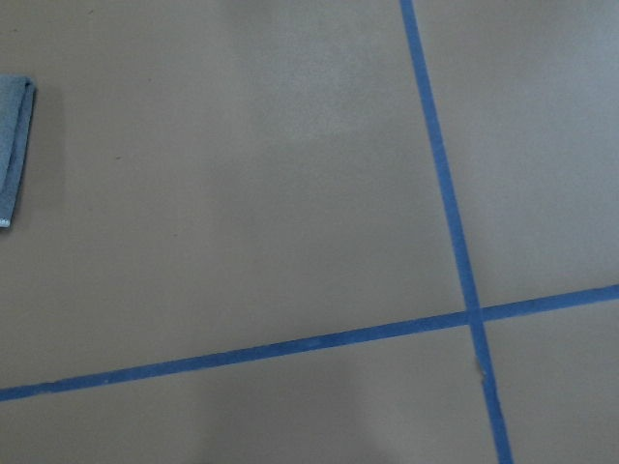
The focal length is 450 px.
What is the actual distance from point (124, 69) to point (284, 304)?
9.88 inches

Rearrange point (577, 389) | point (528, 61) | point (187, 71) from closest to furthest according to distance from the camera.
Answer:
1. point (577, 389)
2. point (528, 61)
3. point (187, 71)

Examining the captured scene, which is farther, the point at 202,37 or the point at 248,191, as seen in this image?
the point at 202,37

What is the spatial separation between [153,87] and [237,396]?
0.878 ft

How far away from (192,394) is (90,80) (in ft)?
0.934

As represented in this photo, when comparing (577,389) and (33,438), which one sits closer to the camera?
(577,389)

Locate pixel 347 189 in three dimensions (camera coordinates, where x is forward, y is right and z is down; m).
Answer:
(0.354, 0.029, -0.032)

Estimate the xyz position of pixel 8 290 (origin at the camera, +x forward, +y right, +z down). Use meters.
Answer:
(0.375, -0.255, 0.051)

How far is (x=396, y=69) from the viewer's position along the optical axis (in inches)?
14.31

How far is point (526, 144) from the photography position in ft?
1.123

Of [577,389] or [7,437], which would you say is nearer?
[577,389]

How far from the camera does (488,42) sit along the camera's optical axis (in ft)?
1.173

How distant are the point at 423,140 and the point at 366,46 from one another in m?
0.093

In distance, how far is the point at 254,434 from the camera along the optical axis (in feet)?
1.098

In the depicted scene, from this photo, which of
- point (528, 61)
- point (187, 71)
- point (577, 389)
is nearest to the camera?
point (577, 389)

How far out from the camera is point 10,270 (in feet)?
1.241

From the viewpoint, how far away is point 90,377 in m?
0.356

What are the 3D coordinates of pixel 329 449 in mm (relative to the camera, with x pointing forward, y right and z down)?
(327, 14, 160)

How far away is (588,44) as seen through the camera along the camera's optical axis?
0.347 metres

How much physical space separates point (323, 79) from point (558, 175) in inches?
7.77

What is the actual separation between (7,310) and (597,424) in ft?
1.516

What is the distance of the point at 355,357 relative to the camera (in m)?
0.334

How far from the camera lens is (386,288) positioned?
339mm
